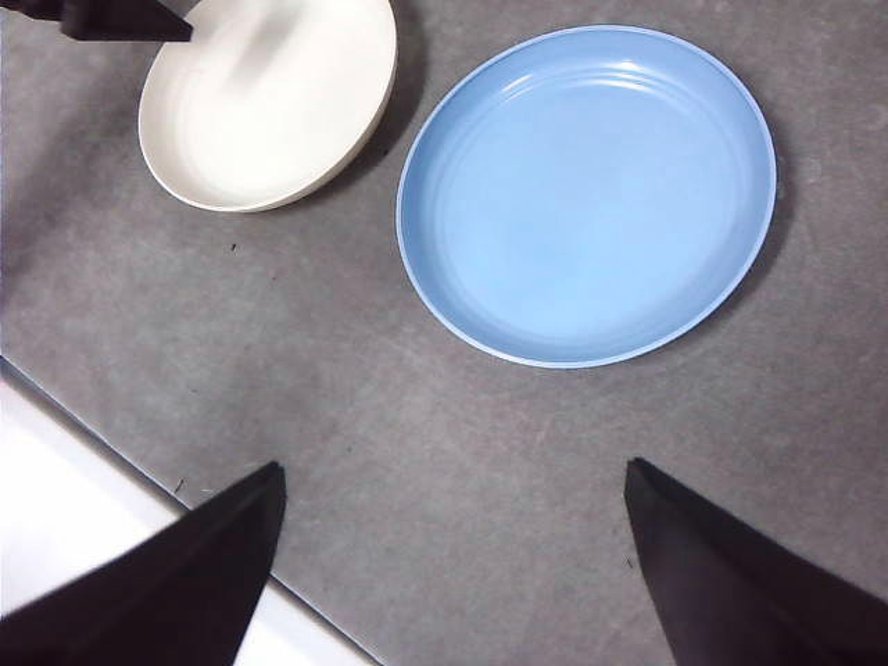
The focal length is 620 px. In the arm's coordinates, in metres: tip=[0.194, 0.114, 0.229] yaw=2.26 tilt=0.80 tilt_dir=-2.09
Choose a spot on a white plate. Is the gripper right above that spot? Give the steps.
White plate: at (271, 104)
Spot straight below the gripper: (599, 536)
Error right in the image: about -0.201 m
Error up in the image: about 0.286 m
Image right, in the arm's axes = (cos(yaw), sin(yaw)) = (cos(2.26), sin(2.26)) = (-0.636, 0.772)
Image up, in the arm's axes = (-sin(yaw), cos(yaw)) = (-0.772, -0.636)
Move = error right * image right + error up * image up = -0.201 * (-0.636, 0.772) + 0.286 * (-0.772, -0.636) = (-0.093, -0.337) m
New position = tip + move = (0.194, 0.114) + (-0.093, -0.337) = (0.101, -0.223) m
Length of the move = sqrt((-0.093)^2 + (-0.337)^2) = 0.350 m
Lined up (within 0.02 m)? 0.350 >= 0.02, so no
